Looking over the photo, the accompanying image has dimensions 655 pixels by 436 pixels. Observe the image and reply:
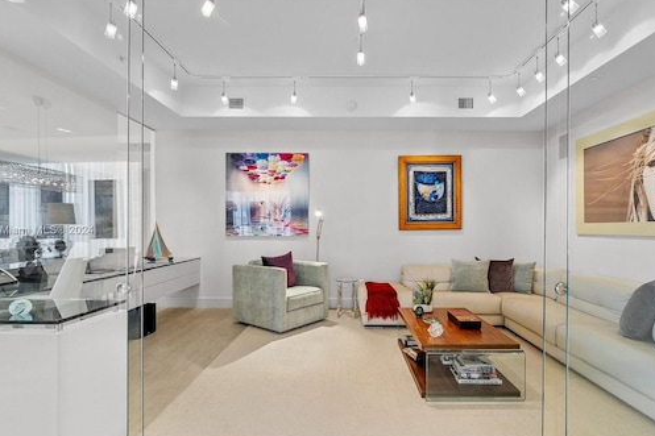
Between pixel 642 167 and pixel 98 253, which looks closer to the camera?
pixel 642 167

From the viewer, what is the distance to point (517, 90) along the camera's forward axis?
13.3 feet

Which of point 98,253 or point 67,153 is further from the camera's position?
point 67,153

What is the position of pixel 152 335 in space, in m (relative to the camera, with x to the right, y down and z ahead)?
(-1.86, 1.27, 3.75)

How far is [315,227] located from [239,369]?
2.43m

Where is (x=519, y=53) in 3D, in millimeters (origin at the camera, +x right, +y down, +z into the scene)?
(1964, -1665, 3449)

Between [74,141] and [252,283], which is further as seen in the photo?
[252,283]

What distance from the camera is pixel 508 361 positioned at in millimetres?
2852

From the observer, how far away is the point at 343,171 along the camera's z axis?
4915 mm

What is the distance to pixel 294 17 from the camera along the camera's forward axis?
117 inches

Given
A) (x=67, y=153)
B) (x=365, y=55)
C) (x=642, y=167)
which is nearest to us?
(x=642, y=167)

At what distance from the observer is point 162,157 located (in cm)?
505

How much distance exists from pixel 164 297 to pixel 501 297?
4.11 meters

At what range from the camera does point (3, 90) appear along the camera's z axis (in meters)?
2.49

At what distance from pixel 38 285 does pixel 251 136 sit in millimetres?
3381

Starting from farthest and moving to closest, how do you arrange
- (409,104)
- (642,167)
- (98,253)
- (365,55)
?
(409,104)
(365,55)
(98,253)
(642,167)

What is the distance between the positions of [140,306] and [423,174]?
407cm

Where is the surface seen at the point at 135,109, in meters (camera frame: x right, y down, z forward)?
(-1.11, -0.62, 2.09)

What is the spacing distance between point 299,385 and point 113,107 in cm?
284

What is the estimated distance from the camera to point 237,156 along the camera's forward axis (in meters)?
4.96

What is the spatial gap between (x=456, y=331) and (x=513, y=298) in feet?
4.93

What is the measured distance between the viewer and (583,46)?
1779 millimetres

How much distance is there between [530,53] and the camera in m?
3.44
